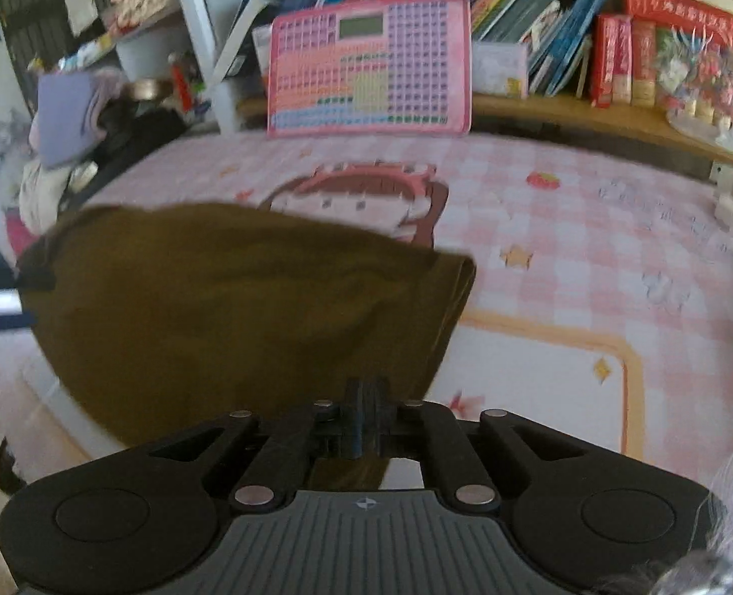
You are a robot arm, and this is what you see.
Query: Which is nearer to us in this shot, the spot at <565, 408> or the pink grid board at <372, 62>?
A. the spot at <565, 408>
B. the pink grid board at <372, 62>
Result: A
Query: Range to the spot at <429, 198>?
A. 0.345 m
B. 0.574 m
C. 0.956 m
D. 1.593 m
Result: A
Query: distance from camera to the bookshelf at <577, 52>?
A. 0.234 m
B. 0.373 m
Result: B
